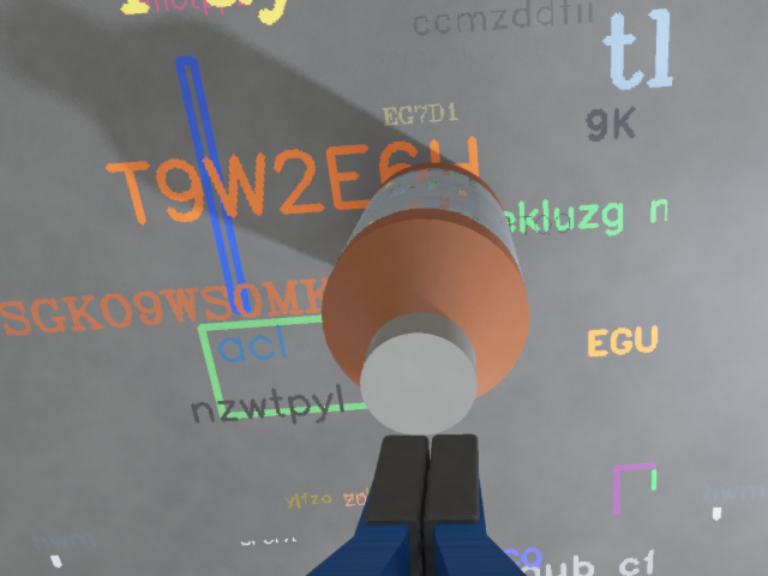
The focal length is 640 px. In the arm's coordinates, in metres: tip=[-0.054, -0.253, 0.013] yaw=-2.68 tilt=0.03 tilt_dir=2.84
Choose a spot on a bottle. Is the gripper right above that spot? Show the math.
Bottle: pixel (427, 299)
Spot straight below the gripper: (436, 394)
Offset right in the picture ≈ -0.002 m
Offset up in the picture ≈ 0.019 m
Picture right, in the arm's axes = (cos(yaw), sin(yaw)) = (cos(-2.68), sin(-2.68)) = (-0.895, -0.445)
Picture up, in the arm's axes = (-sin(yaw), cos(yaw)) = (0.445, -0.895)
Move = offset right × picture right + offset up × picture up = -0.002 × (-0.895, -0.445) + 0.019 × (0.445, -0.895) = (0.010, -0.016) m
Goal = tip + move = (-0.054, -0.253) + (0.010, -0.016) = (-0.044, -0.269) m
Distance to move = √(0.010² + (-0.016)²) = 0.019 m
Lined up (within 0.02 m)? 0.019 < 0.02, so yes
